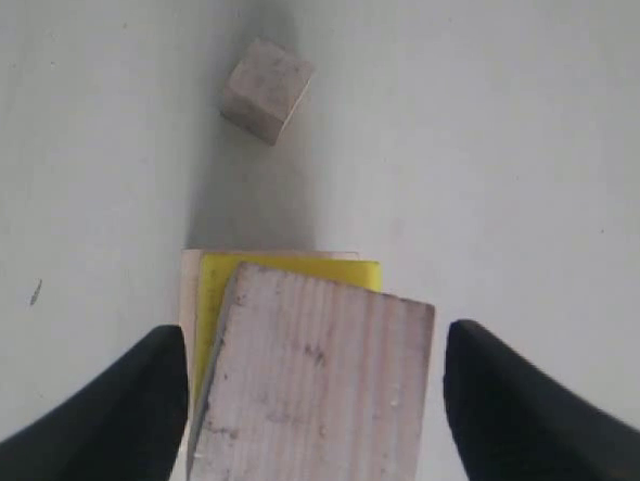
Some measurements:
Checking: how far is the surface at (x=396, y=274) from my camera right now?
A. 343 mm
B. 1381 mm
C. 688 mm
A.
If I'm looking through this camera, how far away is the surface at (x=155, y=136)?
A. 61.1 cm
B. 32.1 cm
B.
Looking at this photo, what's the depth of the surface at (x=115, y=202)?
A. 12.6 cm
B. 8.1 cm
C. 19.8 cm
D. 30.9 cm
D.
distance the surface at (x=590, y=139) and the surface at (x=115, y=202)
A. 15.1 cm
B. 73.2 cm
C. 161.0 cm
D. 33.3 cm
D.
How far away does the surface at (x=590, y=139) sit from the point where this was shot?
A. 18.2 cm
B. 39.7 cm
B.
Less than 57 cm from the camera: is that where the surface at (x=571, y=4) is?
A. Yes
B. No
A.
